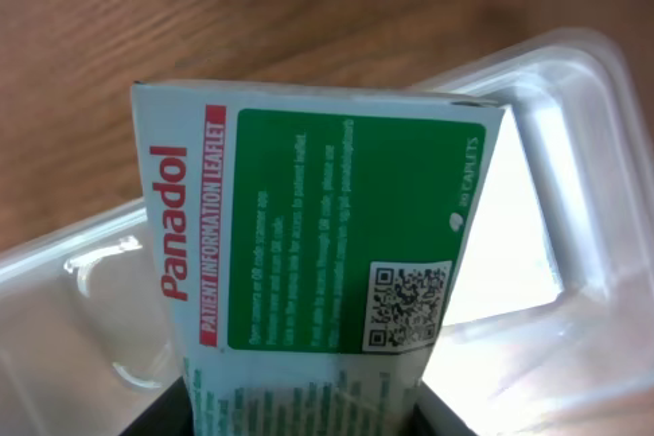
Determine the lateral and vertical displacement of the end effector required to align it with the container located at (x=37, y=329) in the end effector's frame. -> 19.7 centimetres to the left, 12.3 centimetres down
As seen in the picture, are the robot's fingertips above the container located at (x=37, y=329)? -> No
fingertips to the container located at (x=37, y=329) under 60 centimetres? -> Yes
